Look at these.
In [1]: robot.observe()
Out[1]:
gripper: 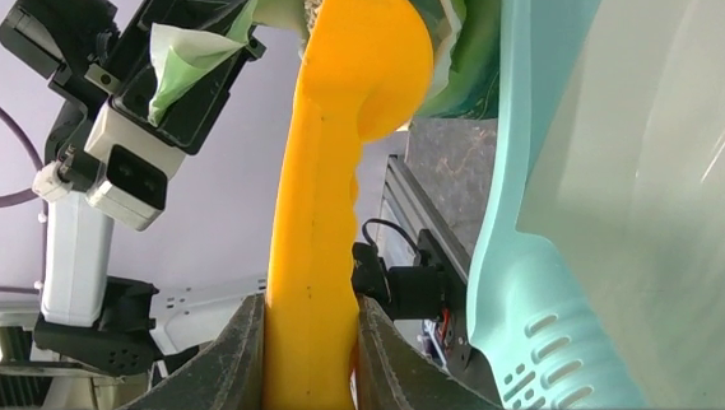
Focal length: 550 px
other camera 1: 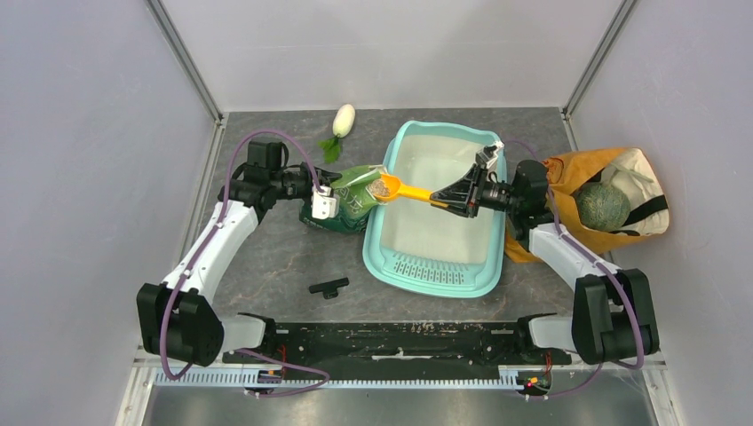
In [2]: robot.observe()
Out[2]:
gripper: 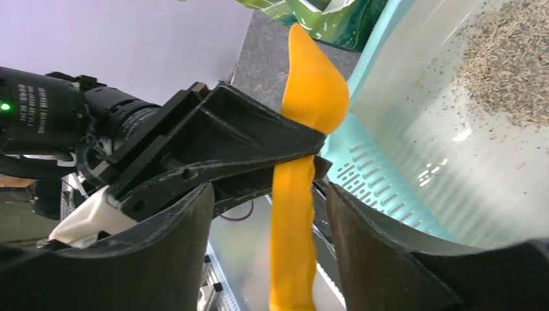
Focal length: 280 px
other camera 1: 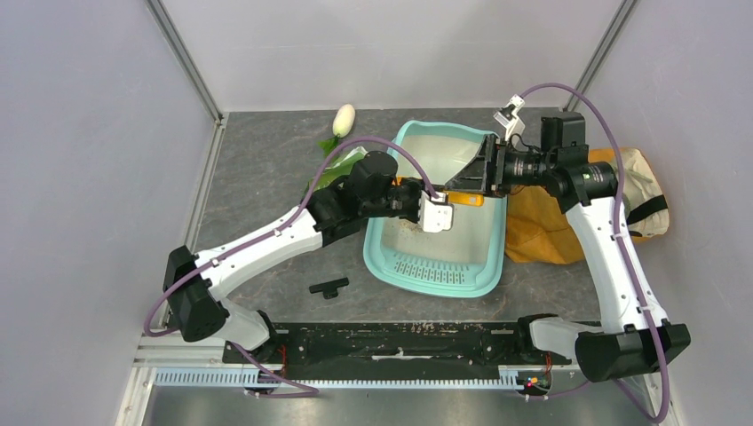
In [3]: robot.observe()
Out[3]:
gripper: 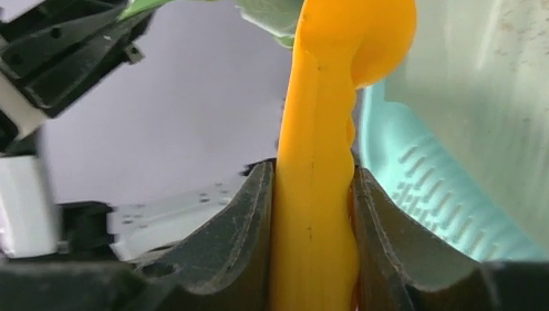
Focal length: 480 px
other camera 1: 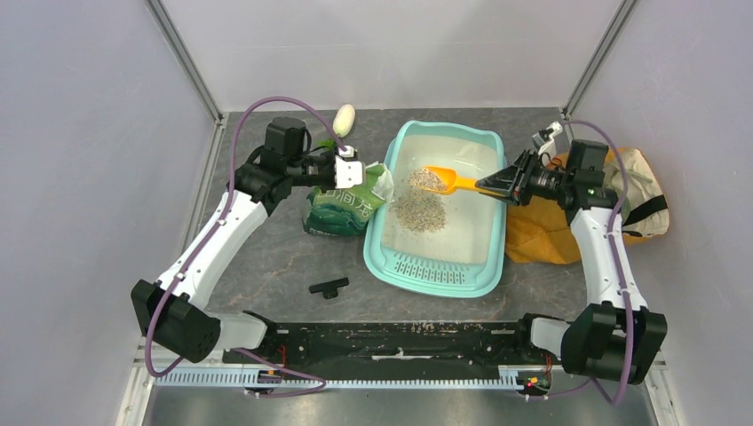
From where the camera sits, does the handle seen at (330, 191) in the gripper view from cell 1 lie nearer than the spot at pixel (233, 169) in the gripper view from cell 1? yes
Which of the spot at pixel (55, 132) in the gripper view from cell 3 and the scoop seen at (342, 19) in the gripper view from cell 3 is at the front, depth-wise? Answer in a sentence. The nearer to the camera, of the spot at pixel (55, 132) in the gripper view from cell 3 and the scoop seen at (342, 19) in the gripper view from cell 3, is the scoop seen at (342, 19) in the gripper view from cell 3.
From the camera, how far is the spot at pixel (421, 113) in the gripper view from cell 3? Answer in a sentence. Measured from the camera, the spot at pixel (421, 113) in the gripper view from cell 3 is 41.4cm away.
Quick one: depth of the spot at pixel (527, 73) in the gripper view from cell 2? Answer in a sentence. The spot at pixel (527, 73) in the gripper view from cell 2 appears at a camera distance of 29.2cm.
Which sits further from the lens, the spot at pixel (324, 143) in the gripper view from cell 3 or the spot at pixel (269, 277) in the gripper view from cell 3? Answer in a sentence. When the spot at pixel (269, 277) in the gripper view from cell 3 and the spot at pixel (324, 143) in the gripper view from cell 3 are compared by camera distance, the farther is the spot at pixel (324, 143) in the gripper view from cell 3.
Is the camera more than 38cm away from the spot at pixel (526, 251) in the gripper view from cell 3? no
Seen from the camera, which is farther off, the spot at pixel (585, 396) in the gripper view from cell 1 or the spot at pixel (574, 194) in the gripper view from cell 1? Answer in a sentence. Of the spot at pixel (585, 396) in the gripper view from cell 1 and the spot at pixel (574, 194) in the gripper view from cell 1, the one farther from the camera is the spot at pixel (574, 194) in the gripper view from cell 1.
